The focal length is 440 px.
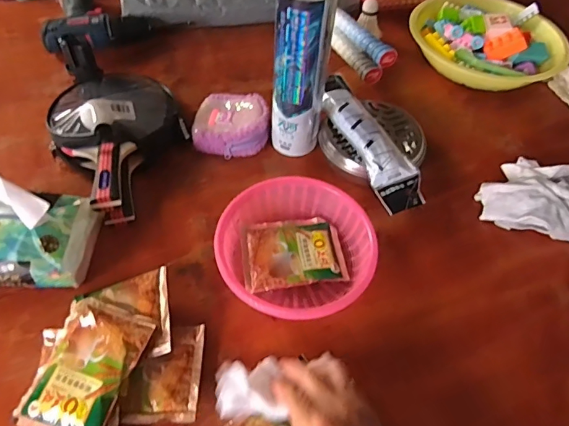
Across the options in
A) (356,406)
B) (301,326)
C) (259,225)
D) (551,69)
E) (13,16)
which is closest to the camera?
(356,406)

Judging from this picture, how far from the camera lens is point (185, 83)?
693 mm

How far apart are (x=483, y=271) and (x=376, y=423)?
0.814 feet

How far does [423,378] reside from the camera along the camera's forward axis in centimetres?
45.2

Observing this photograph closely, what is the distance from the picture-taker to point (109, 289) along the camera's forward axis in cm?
45.6

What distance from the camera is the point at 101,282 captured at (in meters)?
0.485

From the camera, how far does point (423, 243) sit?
1.789 ft

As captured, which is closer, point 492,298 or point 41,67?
point 492,298

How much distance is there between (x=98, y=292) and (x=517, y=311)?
45.4 cm

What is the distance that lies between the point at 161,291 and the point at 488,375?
1.122ft

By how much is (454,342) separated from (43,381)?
0.404 metres

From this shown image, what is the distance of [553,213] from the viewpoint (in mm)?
513

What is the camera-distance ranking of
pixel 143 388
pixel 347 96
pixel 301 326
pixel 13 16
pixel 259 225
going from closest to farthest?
pixel 143 388, pixel 301 326, pixel 259 225, pixel 347 96, pixel 13 16

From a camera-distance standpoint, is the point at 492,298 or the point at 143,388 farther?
the point at 492,298

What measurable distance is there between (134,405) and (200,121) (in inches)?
14.31

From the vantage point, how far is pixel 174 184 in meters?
0.572

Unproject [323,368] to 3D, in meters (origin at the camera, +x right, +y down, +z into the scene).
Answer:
(0.035, 0.138, 0.402)

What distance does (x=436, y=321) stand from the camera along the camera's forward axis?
492 millimetres

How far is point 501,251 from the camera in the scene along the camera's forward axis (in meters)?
0.544

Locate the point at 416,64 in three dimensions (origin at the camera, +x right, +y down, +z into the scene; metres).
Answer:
(0.223, -0.252, 0.726)

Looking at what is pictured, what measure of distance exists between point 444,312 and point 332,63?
416 mm

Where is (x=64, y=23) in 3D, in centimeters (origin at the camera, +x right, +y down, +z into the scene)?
(-35.3, -30.5, 69.3)

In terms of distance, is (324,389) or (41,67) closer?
(324,389)
